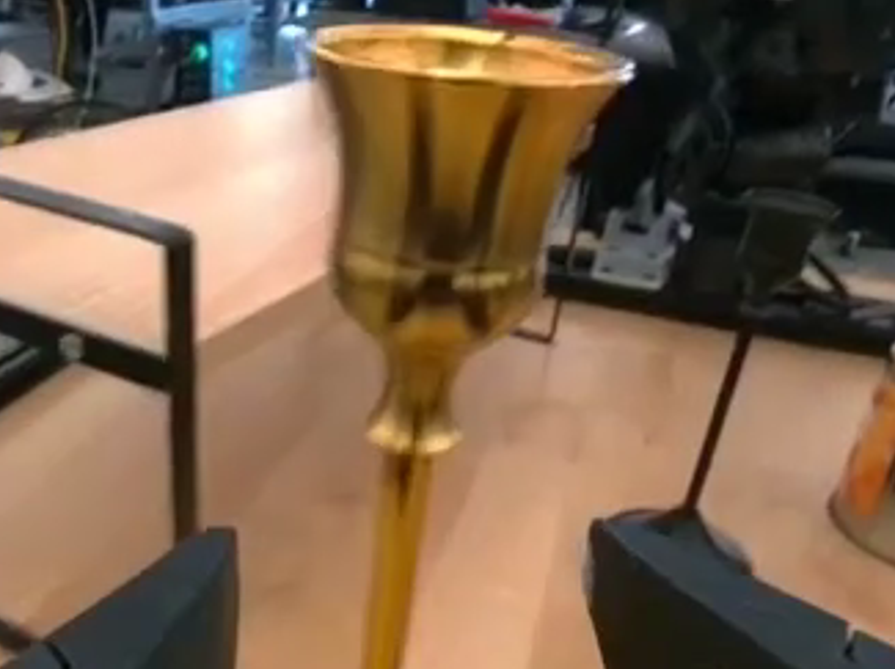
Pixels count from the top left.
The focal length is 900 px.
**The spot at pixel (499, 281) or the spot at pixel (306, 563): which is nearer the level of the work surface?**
the spot at pixel (306, 563)

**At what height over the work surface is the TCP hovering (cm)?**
18.5 cm

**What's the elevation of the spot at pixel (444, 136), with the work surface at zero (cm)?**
23.6 cm

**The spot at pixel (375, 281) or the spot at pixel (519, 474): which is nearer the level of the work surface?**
the spot at pixel (519, 474)

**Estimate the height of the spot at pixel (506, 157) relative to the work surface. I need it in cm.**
23.4 cm

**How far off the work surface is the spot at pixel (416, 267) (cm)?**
22.3 cm

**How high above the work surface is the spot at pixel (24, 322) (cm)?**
14.4 cm

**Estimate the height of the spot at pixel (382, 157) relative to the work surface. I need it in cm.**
23.3 cm

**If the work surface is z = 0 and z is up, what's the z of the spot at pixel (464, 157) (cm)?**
23.4 cm

